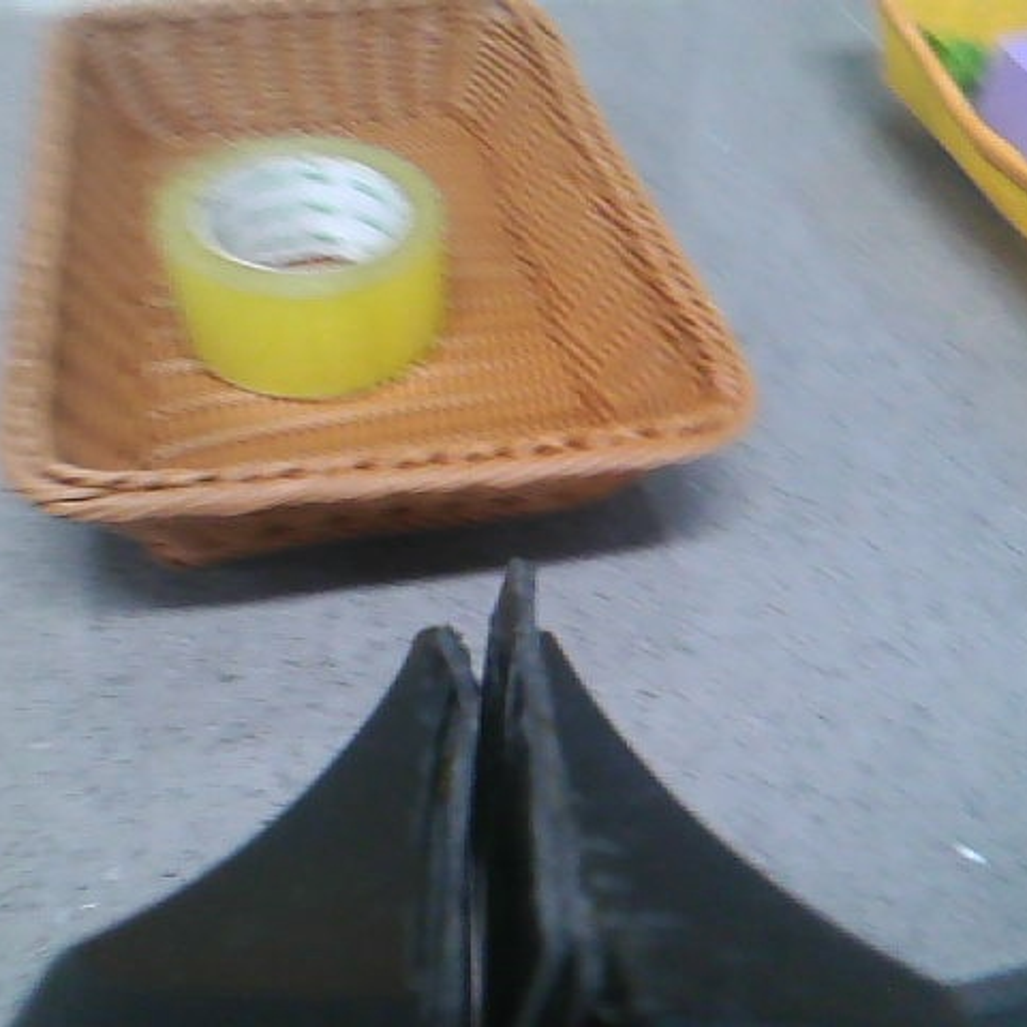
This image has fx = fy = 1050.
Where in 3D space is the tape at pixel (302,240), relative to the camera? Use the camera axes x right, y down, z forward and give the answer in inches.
-3.3, -3.9, 18.2
